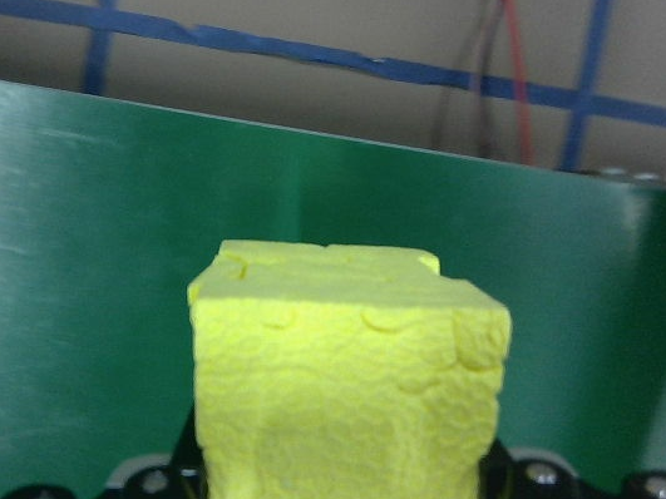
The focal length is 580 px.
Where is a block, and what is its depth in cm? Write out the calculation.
Location: (349, 383)
Edge pixels: (195, 372), (503, 372)
Size in the image = 503 - 195 = 308 px
True size ≈ 6.1 cm
Distance = focal length · true size / size in the image = 580 · 6.1 / 308 = 11.5 cm
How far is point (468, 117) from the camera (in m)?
0.286
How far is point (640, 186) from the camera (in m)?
0.225
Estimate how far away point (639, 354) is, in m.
0.236
